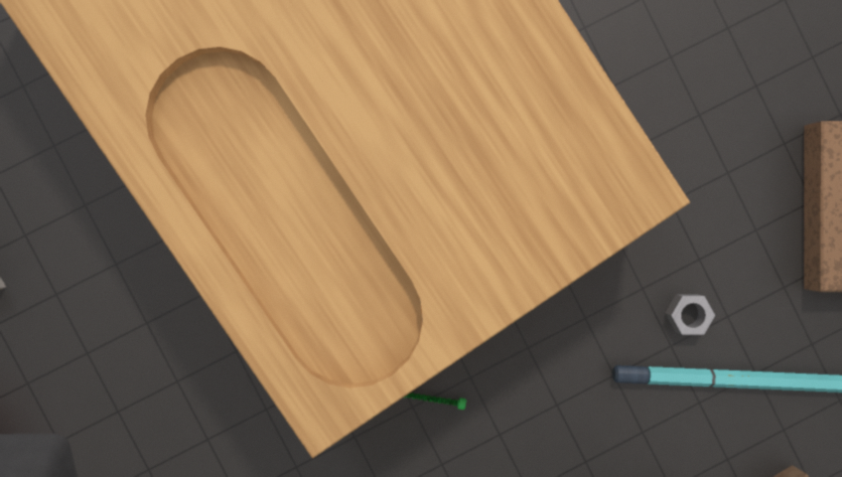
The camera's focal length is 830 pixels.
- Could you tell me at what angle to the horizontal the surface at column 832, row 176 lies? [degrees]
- 0°.
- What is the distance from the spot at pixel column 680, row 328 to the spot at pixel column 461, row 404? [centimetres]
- 9.7 cm.
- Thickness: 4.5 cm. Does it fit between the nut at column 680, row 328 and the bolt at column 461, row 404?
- Yes.
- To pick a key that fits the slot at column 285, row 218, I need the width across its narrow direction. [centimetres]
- 4.7 cm.
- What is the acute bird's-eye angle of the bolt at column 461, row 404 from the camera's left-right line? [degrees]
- 10°.
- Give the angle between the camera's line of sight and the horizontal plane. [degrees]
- 88°.
